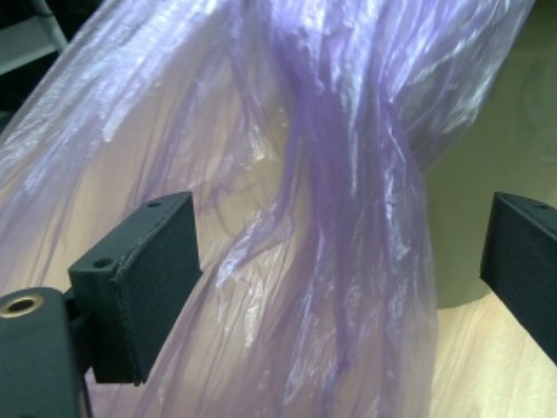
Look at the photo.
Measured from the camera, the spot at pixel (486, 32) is 8.9 centimeters away.
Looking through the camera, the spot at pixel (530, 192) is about 15.7 centimeters away.
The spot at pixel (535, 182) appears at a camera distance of 15.2 centimeters.
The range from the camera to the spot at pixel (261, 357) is 21.6 centimeters.
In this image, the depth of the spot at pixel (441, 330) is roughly 22.0 centimeters.
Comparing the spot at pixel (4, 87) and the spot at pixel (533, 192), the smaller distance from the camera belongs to the spot at pixel (533, 192).
